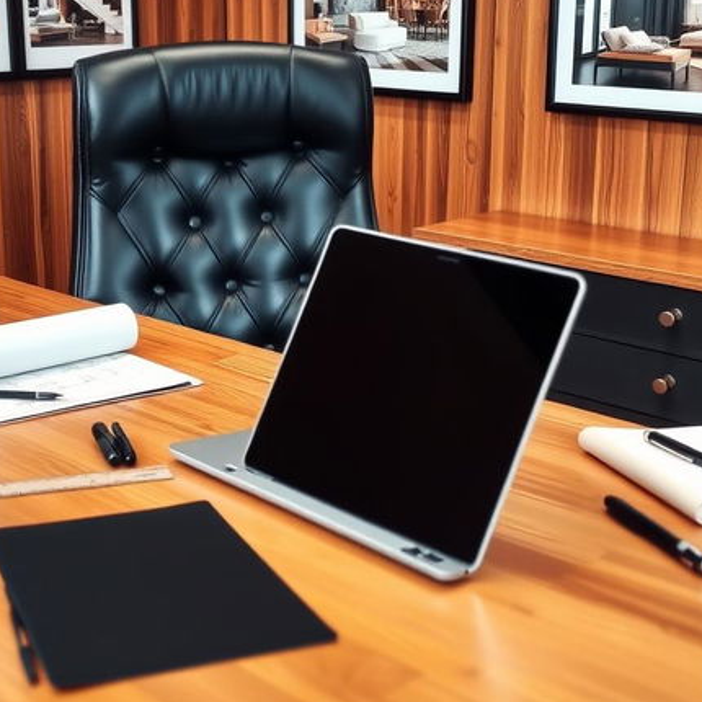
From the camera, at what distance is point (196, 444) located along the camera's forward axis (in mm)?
1312

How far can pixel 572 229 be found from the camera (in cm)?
313

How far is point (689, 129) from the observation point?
3.00 metres

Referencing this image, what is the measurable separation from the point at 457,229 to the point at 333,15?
111cm

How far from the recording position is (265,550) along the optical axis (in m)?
1.07

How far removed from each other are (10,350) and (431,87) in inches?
89.6

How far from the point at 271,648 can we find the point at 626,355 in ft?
6.49

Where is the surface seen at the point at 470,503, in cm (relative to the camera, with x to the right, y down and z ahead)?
(11, 14, 103)

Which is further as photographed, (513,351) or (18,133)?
(18,133)

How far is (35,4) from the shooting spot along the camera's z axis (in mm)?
3495

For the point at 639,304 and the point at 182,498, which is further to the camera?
the point at 639,304

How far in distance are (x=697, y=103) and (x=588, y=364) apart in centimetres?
75

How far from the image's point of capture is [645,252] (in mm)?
2827

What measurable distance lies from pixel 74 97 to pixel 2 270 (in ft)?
5.29

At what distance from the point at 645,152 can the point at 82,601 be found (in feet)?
8.17

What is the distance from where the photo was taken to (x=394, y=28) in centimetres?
360

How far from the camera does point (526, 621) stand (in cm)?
95

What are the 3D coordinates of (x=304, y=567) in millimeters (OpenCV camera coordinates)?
(-42, 194, 1036)

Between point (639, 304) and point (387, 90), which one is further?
point (387, 90)

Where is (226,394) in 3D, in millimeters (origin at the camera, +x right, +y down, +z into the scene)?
(-166, 57, 1520)

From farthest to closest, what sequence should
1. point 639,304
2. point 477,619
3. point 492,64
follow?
point 492,64
point 639,304
point 477,619

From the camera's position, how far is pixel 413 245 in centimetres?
113

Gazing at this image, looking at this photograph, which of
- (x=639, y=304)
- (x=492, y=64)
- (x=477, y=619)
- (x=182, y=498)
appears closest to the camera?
(x=477, y=619)
